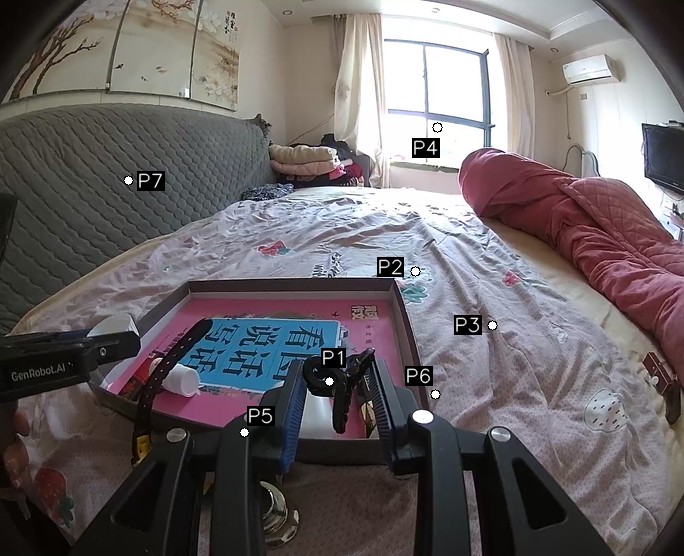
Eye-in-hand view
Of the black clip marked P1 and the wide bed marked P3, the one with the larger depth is the wide bed.
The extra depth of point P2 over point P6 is 9.7 inches.
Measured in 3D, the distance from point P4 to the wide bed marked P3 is 143.7 inches.
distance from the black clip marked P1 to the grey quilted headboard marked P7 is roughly 37.5 inches
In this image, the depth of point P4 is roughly 110.6 inches.
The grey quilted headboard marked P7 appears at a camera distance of 23.4 inches.
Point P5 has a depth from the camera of 2.6 inches.
